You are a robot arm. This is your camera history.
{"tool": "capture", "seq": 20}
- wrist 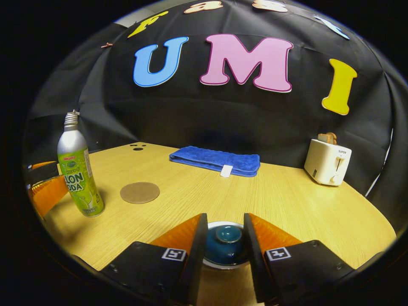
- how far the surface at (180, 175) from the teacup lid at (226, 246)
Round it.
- Approximately 0.35 metres.
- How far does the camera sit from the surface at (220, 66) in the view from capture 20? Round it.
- Approximately 0.48 metres.
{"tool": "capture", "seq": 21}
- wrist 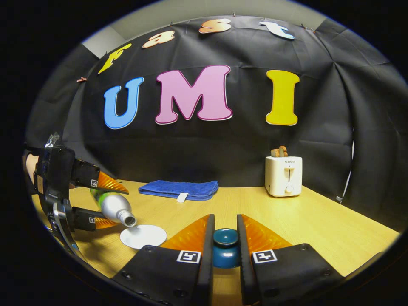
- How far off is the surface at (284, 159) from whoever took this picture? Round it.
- Approximately 0.43 metres.
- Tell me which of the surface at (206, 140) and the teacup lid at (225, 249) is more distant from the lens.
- The surface at (206, 140).
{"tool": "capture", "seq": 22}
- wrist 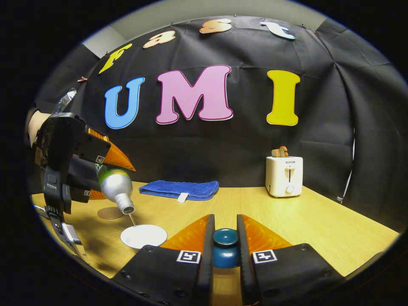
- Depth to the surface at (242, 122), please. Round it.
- Approximately 0.60 metres.
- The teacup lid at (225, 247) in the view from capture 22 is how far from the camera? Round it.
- Approximately 0.08 metres.
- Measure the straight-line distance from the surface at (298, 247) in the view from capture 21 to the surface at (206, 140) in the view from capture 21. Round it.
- Approximately 0.63 metres.
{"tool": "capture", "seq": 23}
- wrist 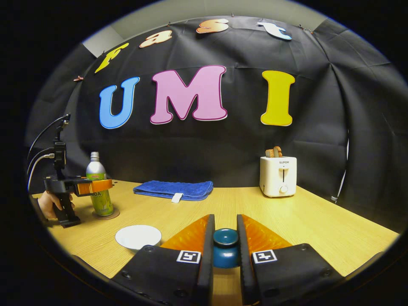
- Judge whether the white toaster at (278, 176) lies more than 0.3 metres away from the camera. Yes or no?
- Yes.
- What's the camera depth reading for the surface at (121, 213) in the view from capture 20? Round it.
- Approximately 0.20 metres.
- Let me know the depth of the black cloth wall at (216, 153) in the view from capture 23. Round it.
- Approximately 0.66 metres.
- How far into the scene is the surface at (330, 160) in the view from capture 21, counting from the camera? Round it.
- Approximately 0.43 metres.
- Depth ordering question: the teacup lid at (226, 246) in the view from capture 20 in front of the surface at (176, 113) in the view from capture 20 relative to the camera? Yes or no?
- Yes.
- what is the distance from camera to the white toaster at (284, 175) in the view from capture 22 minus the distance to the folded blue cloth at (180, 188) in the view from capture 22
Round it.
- Approximately -0.19 metres.
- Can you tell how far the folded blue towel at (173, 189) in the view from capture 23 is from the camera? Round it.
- Approximately 0.62 metres.
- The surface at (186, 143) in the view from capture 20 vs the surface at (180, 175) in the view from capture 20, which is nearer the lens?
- The surface at (180, 175) in the view from capture 20.
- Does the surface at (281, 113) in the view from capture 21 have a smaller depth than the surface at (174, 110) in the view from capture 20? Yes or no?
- Yes.
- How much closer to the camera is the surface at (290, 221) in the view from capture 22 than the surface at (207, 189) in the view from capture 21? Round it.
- 0.34 metres.
